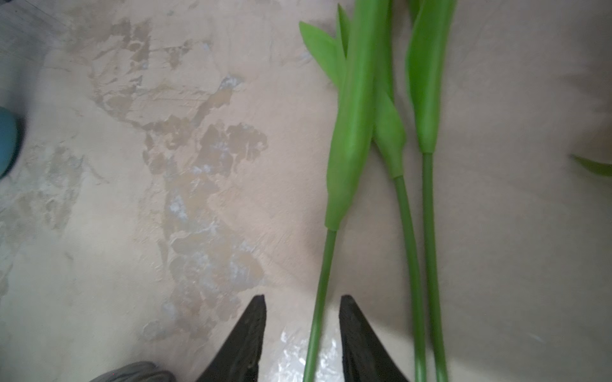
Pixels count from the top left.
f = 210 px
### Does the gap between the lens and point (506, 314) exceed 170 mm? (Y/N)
N

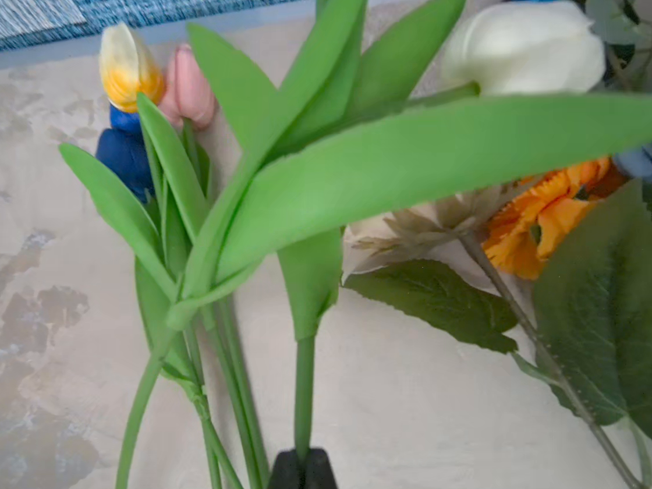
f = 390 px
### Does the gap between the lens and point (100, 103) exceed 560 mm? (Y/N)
N

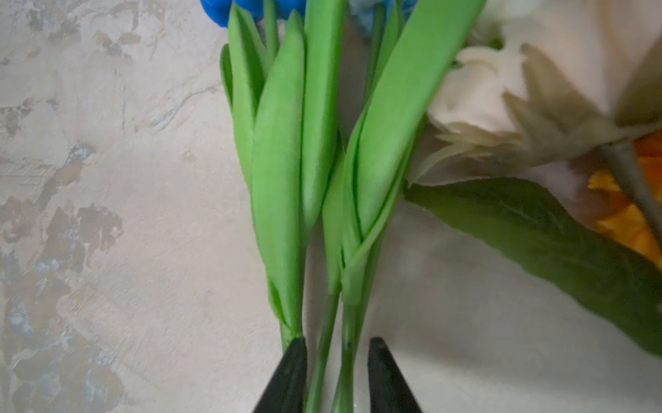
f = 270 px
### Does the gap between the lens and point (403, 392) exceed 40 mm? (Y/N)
Y

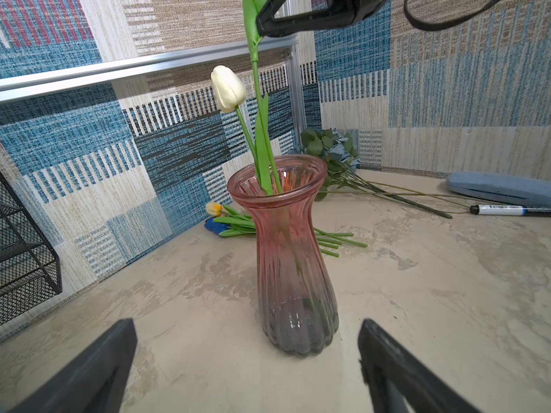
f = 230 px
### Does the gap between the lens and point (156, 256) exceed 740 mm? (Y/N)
N

